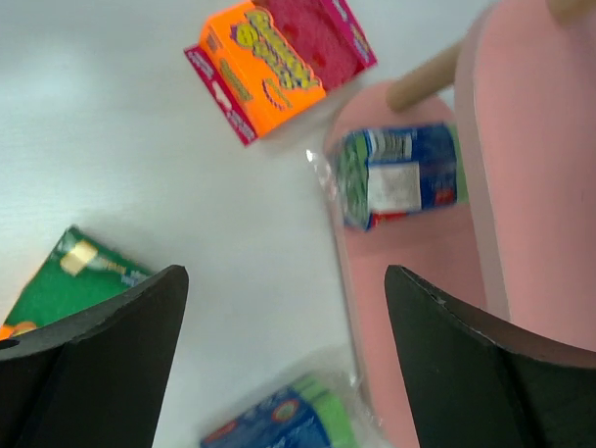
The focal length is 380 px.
Distance to pixel [320, 115] exceeds distance to pixel [61, 18] by how much? [mm] The additional distance from the camera to pixel [320, 115], beyond pixel [61, 18], is 86 millimetres.
Distance to pixel [324, 231] exceeds distance to pixel [528, 112] by how much? [mm] The additional distance from the camera to pixel [324, 231], beyond pixel [528, 112], is 159 millimetres.
Distance to pixel [373, 407] exceeds distance to pixel [562, 224] by how much? [mm] The additional distance from the camera to pixel [373, 407], beyond pixel [562, 224], is 135 millimetres.
